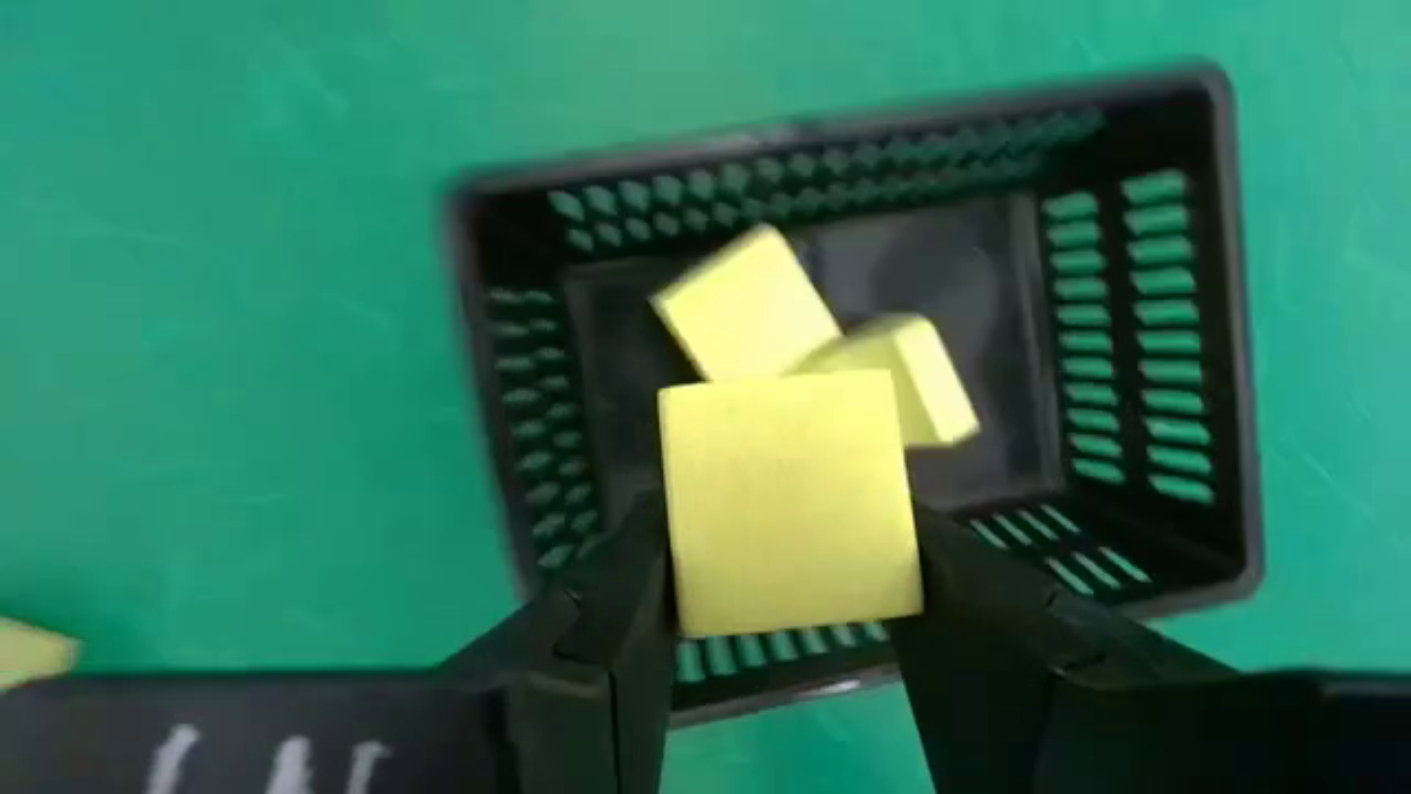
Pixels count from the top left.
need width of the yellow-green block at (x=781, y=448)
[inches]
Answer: 1in
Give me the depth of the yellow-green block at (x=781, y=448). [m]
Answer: 0.08m
